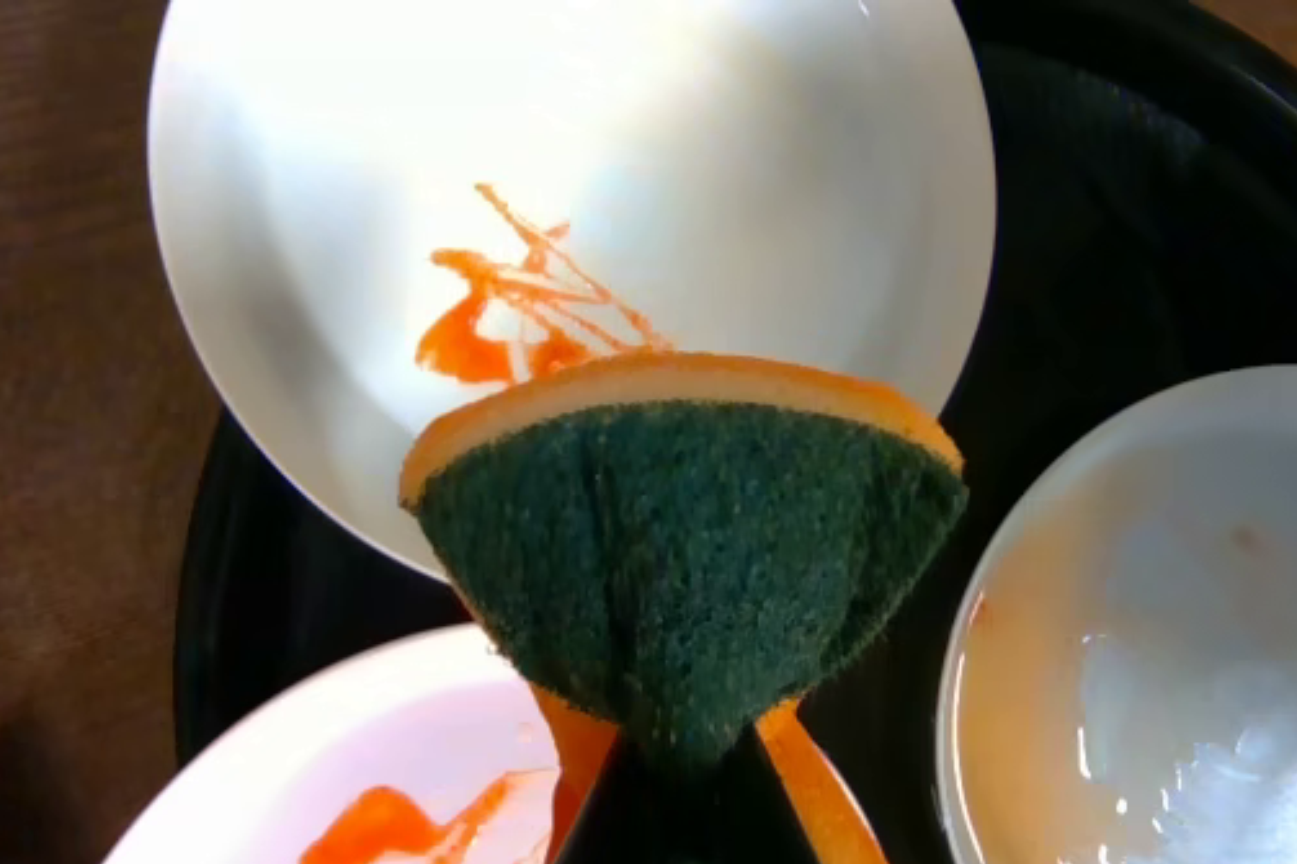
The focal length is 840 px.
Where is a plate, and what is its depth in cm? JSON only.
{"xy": [491, 189], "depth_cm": 19.2}
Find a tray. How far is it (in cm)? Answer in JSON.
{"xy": [1223, 241], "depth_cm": 24.4}
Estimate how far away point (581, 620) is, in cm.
7.8
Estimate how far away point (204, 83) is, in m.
0.162
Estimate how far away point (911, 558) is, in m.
0.084
